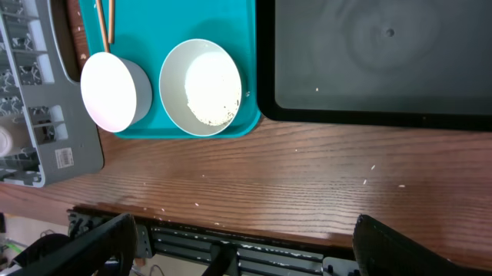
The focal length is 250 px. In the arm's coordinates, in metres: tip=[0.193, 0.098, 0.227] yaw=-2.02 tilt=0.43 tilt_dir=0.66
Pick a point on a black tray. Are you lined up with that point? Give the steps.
Black tray: pixel (473, 119)
Where the gripper would land: (316, 125)
Error right in the image ≈ 0.148 m
Error up in the image ≈ 0.016 m
Image right, in the arm's axes = (cos(yaw), sin(yaw)) = (cos(-2.02), sin(-2.02)) = (-0.434, -0.901)
Image up, in the arm's axes = (-sin(yaw), cos(yaw)) = (0.901, -0.434)
Move = error right × image right + error up × image up = 0.148 × (-0.434, -0.901) + 0.016 × (0.901, -0.434) = (-0.050, -0.140) m
New position = tip + move = (0.193, 0.098) + (-0.050, -0.140) = (0.143, -0.042) m
Length of the move = √((-0.050)² + (-0.140)²) = 0.149 m
Lined up (within 0.02 m)? 0.149 ≥ 0.02, so no
